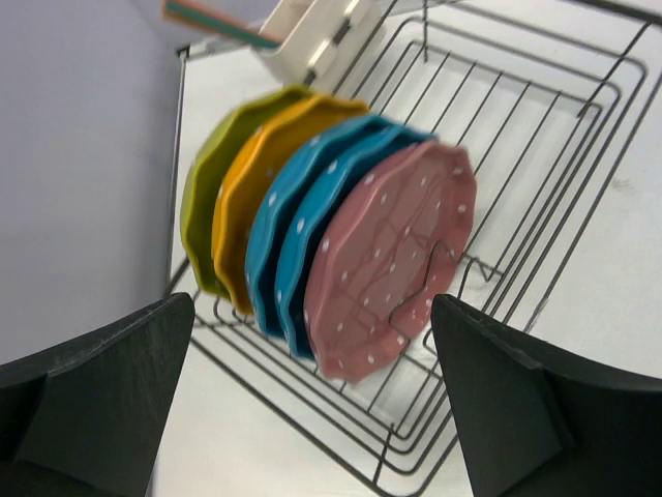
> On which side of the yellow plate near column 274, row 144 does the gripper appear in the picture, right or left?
right
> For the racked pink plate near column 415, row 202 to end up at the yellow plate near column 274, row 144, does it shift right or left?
left
